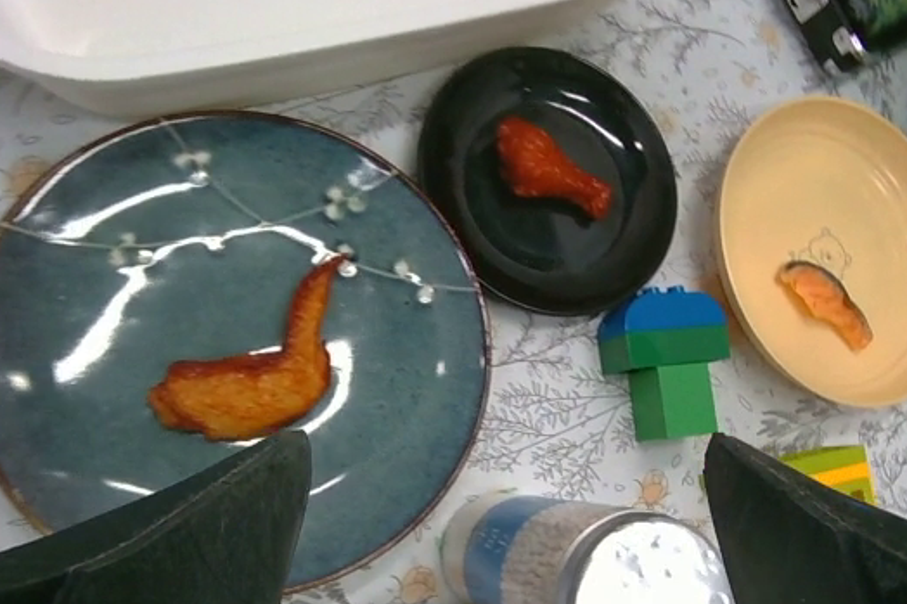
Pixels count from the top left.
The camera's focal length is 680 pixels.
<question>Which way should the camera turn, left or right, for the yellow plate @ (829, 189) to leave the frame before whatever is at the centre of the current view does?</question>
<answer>left</answer>
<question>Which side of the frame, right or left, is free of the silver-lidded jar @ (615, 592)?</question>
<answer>left</answer>
